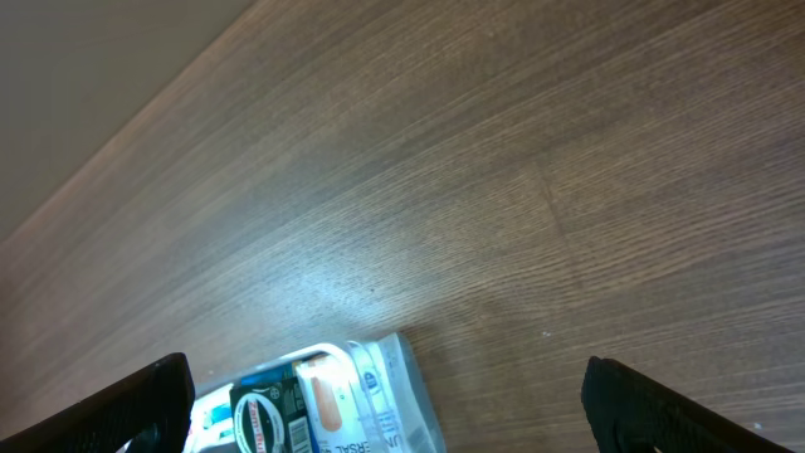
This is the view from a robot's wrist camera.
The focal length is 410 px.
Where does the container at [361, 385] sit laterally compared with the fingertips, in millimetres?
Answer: Left by 27 millimetres.
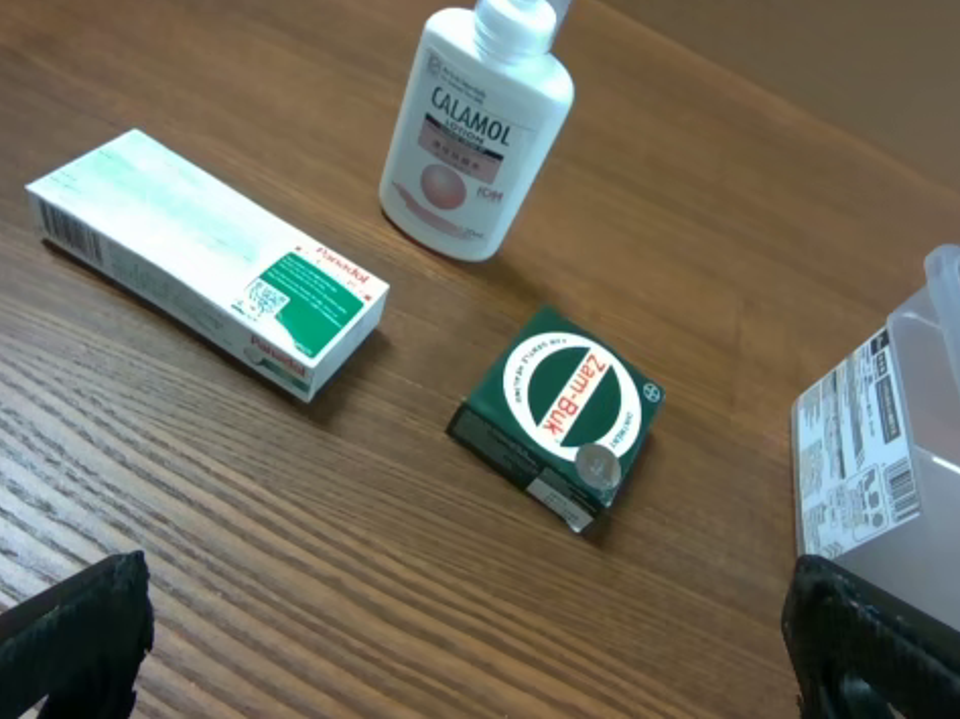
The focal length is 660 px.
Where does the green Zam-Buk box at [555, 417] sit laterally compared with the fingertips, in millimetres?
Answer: Right by 30 millimetres.
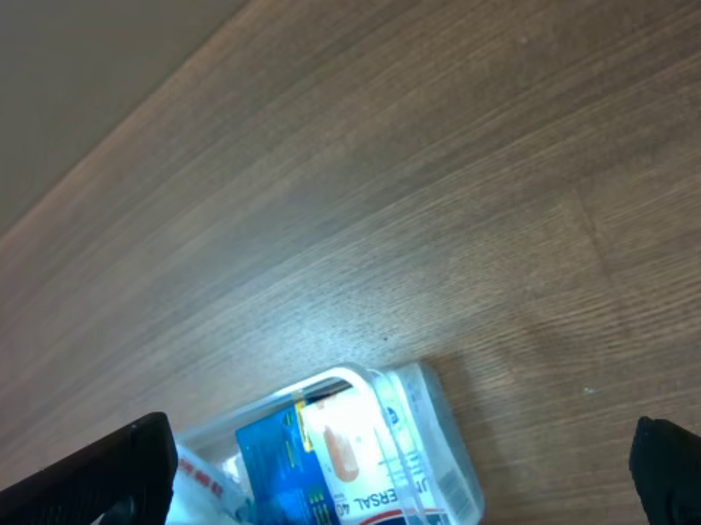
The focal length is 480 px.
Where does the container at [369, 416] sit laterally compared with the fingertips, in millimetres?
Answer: Left by 30 millimetres.
